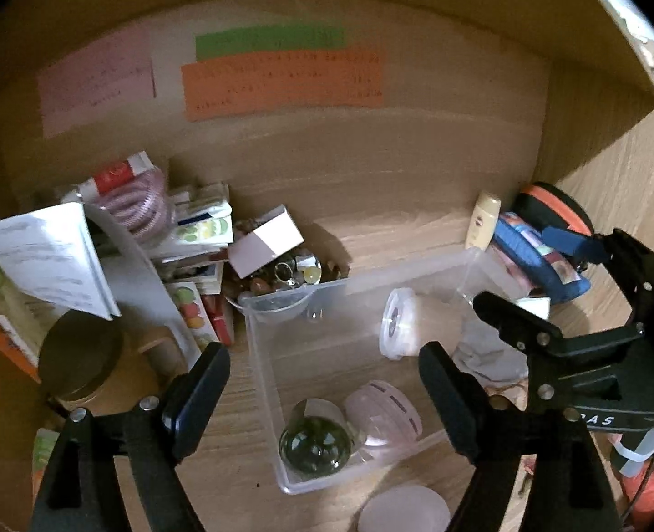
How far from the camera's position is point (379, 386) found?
0.592ft

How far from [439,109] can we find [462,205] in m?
0.156

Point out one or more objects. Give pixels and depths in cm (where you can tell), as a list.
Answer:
- wood-grain counter (393,195): 34.2 cm
- matte pink disc (402,521)
- ribbed pink round case (383,416): 16.1 cm
- translucent lidded cup (400,325): 22.4 cm
- clear plastic bin (275,341)
- dark glass ball (315,446)

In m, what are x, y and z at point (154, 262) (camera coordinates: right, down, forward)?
(-0.129, -0.003, 0.181)

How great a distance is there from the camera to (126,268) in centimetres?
15.6

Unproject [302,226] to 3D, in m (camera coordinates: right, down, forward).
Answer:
(-0.029, -0.047, 0.330)

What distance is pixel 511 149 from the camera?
0.341 m

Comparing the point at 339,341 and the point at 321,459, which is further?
the point at 339,341

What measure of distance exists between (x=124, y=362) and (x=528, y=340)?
9.39 inches

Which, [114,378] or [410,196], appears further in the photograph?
[410,196]

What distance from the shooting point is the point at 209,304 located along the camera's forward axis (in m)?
0.227

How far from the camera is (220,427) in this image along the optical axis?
0.206m

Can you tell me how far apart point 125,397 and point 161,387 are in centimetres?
5.4

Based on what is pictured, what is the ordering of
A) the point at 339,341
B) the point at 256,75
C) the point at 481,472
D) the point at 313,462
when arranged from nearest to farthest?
the point at 481,472 → the point at 313,462 → the point at 256,75 → the point at 339,341

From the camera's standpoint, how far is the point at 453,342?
0.228 metres

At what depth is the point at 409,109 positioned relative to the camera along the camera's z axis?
0.905 feet

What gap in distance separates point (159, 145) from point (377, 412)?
11.83 inches

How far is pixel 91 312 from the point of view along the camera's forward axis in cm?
11.9
